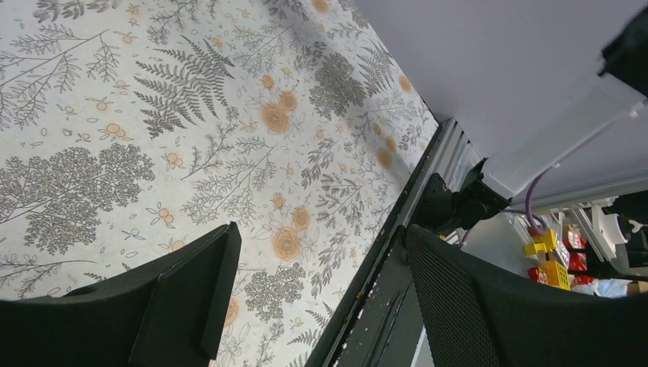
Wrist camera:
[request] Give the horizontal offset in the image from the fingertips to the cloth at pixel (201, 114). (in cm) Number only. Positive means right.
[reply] -14.4
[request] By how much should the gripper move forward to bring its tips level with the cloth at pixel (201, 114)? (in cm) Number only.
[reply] 23.0
